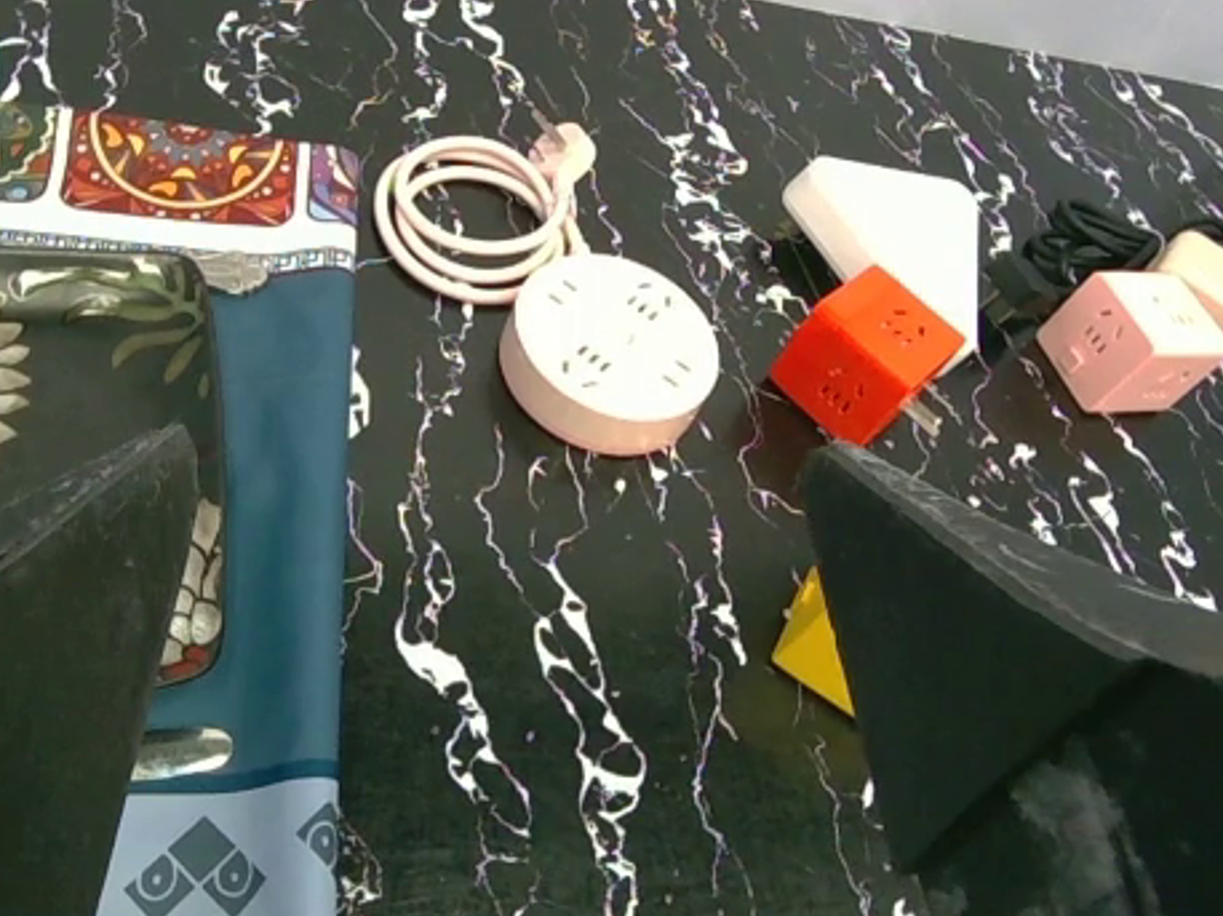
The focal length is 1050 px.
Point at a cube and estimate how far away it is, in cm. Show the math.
Pixel: (1130, 343)
Edge pixels: (1070, 388), (1192, 293)
Apparent size = sqrt((1192 - 1070)**2 + (388 - 293)**2) = 155 px
Real size ~ 8.4 cm
Depth = focal length * real size / apparent size = 1050 * 8.4 / 155 = 56.9 cm
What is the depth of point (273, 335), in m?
0.460
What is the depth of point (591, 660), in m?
0.407
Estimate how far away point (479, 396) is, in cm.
47.8
